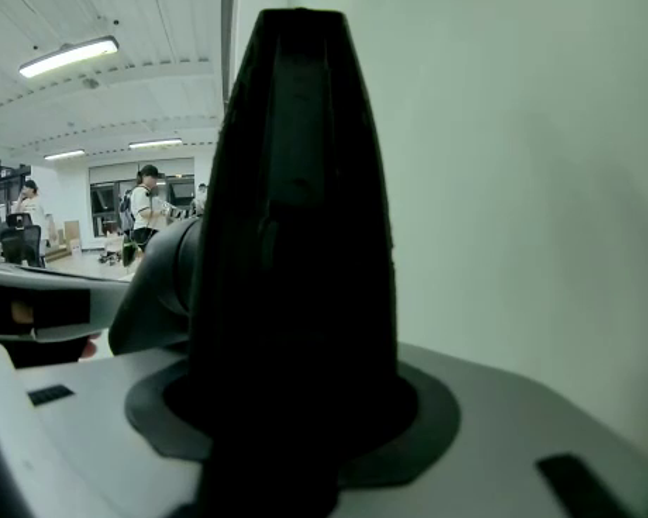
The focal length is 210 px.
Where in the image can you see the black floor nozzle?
(295, 214)

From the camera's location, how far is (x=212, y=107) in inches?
118.23

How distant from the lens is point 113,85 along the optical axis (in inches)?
51.87

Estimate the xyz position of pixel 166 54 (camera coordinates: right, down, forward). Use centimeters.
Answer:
(-179.7, -236.3, 135.3)

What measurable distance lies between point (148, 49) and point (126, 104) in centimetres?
166.9

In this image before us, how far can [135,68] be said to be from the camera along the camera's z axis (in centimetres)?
134.6

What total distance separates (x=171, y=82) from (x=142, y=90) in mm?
539

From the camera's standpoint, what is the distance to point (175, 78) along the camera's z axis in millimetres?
1681

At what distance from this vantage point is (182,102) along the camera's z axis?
2.553 meters

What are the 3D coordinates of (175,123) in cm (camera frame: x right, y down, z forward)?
(-305.1, -275.4, 316.2)

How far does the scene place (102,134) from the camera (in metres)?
2.519

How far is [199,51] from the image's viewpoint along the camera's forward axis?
1.494 metres

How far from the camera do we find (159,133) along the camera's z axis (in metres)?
3.222
